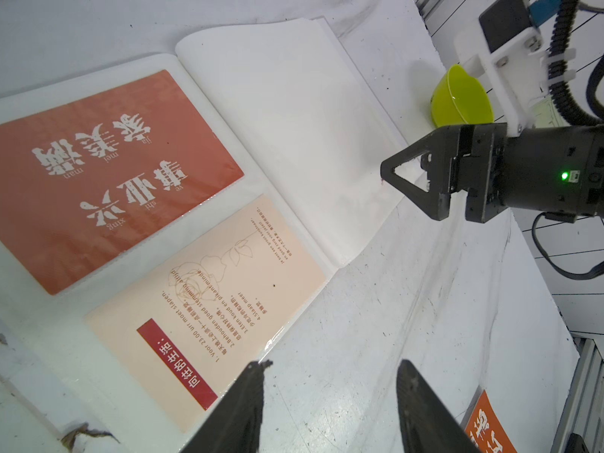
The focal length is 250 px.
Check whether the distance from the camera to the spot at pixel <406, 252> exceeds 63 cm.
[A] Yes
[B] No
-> B
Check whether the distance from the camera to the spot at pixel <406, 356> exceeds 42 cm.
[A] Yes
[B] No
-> B
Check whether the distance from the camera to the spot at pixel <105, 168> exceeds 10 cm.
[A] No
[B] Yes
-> B
